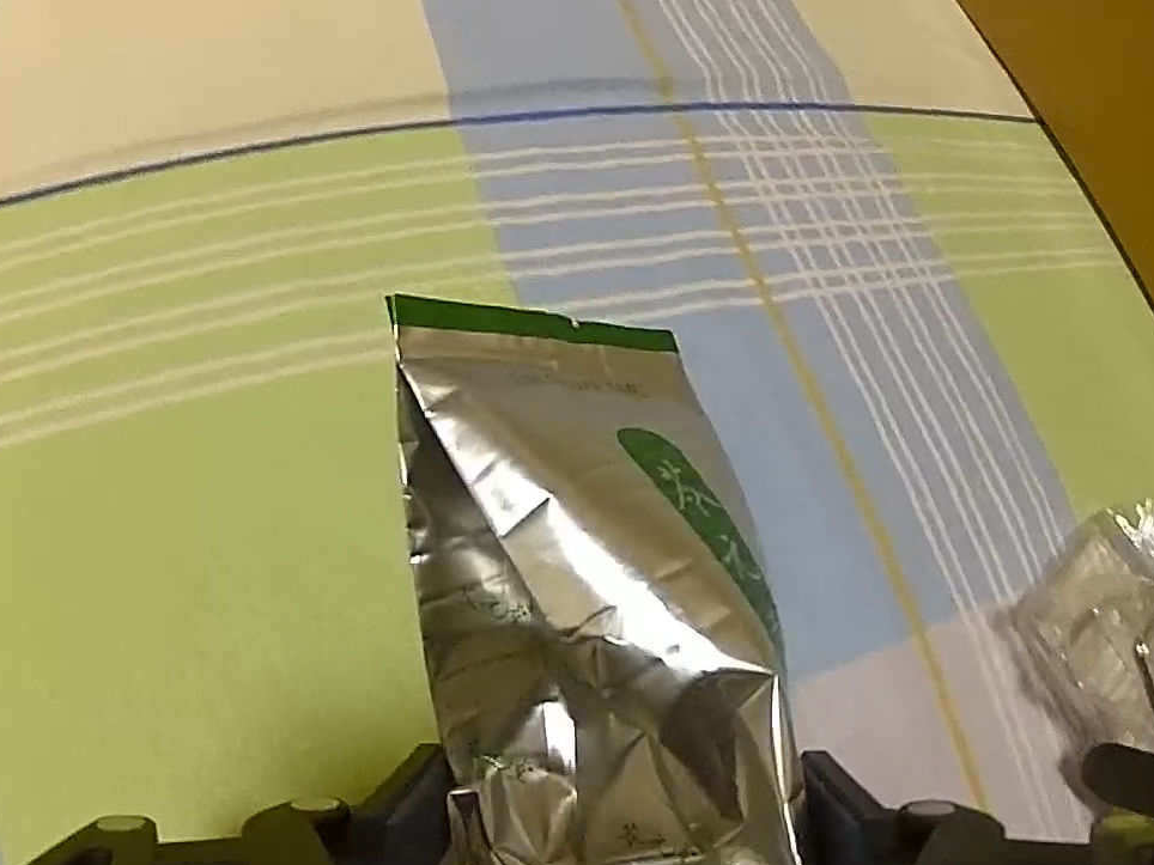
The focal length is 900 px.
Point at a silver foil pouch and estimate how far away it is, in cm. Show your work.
Position in the image: (594, 602)
Endpoints: (429, 677), (777, 628)
Span in the image = sqrt((777 - 429)^2 + (677 - 628)^2) = 351 px
Physical span ≈ 5.6 cm
Distance from the camera = focal length * physical span / span in the image = 900 * 5.6 / 351 = 14.4 cm
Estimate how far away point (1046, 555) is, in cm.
24.2
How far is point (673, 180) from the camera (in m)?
0.25
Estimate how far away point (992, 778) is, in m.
0.21
